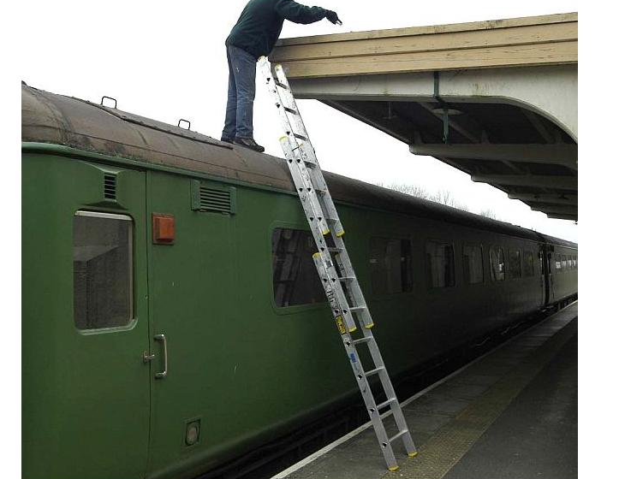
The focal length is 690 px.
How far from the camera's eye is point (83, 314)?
3886 millimetres

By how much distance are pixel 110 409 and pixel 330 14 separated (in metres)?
4.38

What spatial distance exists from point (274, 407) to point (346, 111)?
13.5 feet

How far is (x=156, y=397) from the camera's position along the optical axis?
14.1 feet

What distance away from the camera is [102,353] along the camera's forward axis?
3.93m

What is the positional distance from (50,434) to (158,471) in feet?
3.11

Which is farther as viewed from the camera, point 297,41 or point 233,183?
point 297,41

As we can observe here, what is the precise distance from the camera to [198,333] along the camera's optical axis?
186 inches

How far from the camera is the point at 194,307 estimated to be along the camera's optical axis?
4719mm

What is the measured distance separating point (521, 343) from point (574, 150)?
557cm

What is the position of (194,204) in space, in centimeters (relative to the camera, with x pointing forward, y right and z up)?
(478, -80, 24)

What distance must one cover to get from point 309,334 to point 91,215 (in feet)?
9.42

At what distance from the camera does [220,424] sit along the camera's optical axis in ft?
16.3

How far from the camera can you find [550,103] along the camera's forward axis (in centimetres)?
580

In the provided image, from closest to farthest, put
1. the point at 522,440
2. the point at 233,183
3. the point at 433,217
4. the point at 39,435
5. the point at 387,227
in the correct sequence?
1. the point at 39,435
2. the point at 233,183
3. the point at 522,440
4. the point at 387,227
5. the point at 433,217

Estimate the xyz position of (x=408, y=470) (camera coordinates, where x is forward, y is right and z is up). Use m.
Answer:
(5.51, 0.79, -1.84)

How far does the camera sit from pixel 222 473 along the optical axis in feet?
17.5

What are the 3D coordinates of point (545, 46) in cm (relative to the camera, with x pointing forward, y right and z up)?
(572, 196, 160)

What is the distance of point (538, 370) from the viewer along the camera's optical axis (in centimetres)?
1041

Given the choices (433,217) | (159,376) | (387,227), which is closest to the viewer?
(159,376)

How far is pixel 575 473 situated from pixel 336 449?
6.48 feet

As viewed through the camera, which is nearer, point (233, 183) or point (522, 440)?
point (233, 183)

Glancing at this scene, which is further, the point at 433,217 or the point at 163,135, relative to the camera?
the point at 433,217
